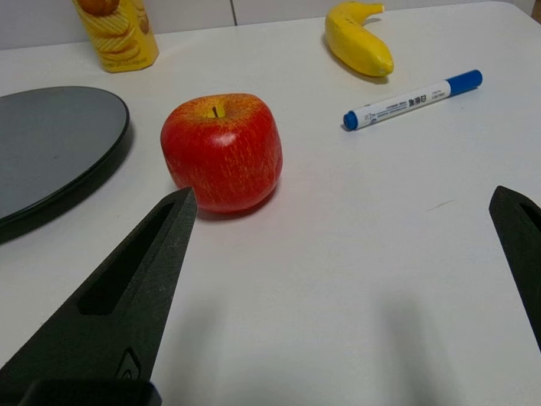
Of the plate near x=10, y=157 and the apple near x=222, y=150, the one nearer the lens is the apple.
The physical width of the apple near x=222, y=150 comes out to seven centimetres.
